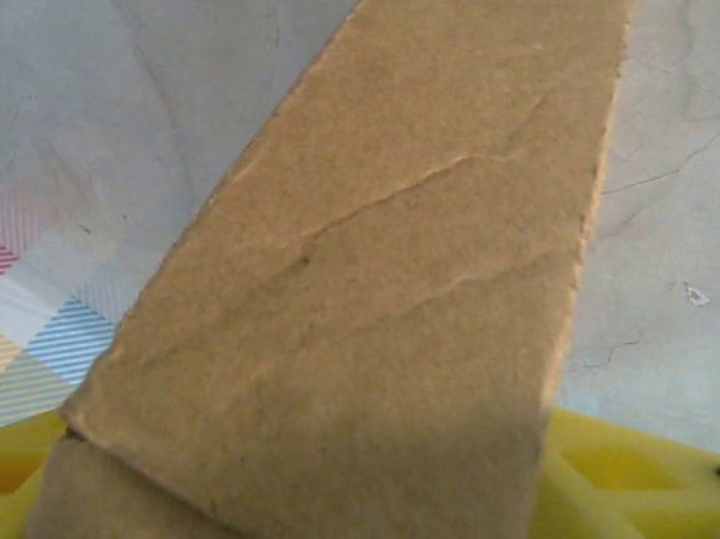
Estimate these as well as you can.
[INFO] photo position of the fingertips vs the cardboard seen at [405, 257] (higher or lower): lower
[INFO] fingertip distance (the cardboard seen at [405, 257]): 0.04 m
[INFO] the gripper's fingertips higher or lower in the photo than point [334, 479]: higher
